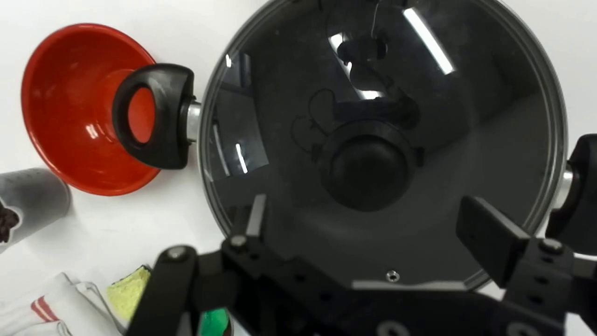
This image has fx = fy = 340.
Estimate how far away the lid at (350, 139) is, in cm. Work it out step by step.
Actual size ~ 24.6 cm
Endpoints: (200, 135), (564, 146)
Apparent size = sqrt((564 - 200)**2 + (146 - 135)**2) = 364 px
Depth = focal length * actual size / apparent size = 340 * 24.6 / 364 = 23.0 cm
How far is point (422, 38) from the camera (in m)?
0.218
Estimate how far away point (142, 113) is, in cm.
34.1
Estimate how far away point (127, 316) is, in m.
0.436
